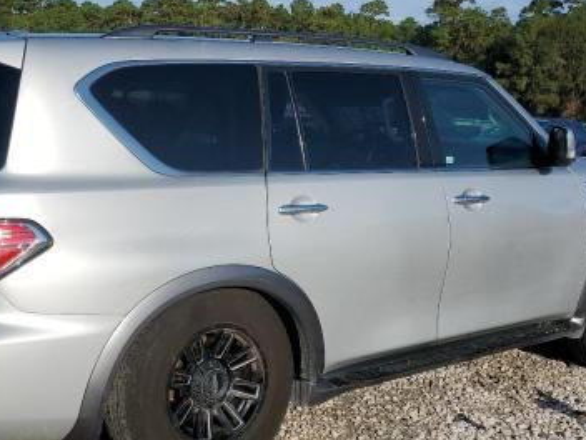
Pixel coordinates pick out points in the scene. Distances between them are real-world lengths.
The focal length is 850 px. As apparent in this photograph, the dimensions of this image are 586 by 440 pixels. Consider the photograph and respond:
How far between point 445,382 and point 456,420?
559mm

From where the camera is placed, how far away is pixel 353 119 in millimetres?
3949

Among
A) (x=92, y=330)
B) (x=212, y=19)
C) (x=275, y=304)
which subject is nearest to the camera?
(x=92, y=330)

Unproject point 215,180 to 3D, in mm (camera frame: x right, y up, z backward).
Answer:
(-308, 155, -3341)

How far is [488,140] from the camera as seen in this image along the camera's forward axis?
14.8 ft

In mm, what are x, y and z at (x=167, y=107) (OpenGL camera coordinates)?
(-502, 448, -3352)

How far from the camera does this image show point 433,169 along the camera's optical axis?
4.14 m

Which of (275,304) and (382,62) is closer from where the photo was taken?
(275,304)

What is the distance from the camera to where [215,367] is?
3.38 metres

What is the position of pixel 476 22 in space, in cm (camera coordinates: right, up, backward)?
(1600, 1722, -7501)

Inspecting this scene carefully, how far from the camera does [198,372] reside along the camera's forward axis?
3.34 metres

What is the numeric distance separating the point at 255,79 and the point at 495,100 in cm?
159

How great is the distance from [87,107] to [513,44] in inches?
2820

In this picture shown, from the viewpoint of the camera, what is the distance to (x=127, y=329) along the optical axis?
119 inches

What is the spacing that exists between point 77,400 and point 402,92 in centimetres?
218

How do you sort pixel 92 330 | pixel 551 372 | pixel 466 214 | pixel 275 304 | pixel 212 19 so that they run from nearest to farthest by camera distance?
pixel 92 330
pixel 275 304
pixel 466 214
pixel 551 372
pixel 212 19

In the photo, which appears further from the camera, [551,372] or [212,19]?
[212,19]

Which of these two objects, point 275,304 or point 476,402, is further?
point 476,402

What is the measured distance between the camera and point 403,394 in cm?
466

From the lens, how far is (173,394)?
3.29 metres

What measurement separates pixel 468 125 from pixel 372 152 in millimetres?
765

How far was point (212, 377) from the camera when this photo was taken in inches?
133

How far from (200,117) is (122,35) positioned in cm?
46
